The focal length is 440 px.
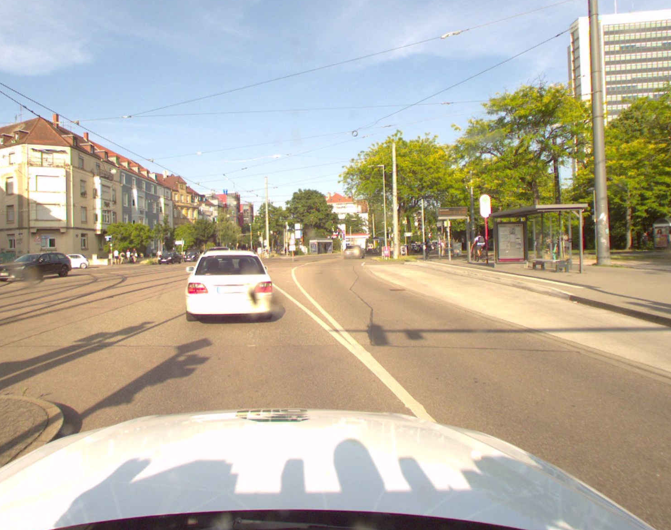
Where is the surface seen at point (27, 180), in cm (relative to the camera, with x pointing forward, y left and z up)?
(4534, 3553, 948)

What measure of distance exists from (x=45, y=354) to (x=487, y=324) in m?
7.55

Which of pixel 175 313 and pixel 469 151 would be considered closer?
pixel 175 313

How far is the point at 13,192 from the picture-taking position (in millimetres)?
45541

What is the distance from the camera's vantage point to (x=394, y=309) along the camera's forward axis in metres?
10.9

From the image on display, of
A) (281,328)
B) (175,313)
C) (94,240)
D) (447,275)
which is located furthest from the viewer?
(94,240)

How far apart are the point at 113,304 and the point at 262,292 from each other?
19.6ft

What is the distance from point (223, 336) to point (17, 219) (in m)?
51.9

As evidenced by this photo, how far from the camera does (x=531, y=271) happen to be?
1877cm

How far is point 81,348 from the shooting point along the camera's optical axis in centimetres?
633

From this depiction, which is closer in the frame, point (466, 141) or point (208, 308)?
point (208, 308)

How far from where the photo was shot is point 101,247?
5649 centimetres

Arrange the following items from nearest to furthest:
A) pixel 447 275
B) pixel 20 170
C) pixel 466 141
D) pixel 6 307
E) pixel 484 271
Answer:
pixel 6 307 → pixel 484 271 → pixel 447 275 → pixel 466 141 → pixel 20 170

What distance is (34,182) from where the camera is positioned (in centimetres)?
4534

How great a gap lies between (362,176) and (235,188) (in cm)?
2070

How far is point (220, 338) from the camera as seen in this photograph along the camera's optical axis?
7386mm

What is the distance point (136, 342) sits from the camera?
6.87 meters

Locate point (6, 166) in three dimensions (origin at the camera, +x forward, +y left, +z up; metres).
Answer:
(45.78, 38.73, 11.27)

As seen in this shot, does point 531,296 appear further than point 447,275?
No

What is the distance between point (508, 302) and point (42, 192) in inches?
2040

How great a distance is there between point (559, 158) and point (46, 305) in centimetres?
2642

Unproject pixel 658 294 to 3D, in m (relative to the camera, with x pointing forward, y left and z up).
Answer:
(11.55, -7.26, -0.62)

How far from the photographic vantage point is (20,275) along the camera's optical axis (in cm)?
2117
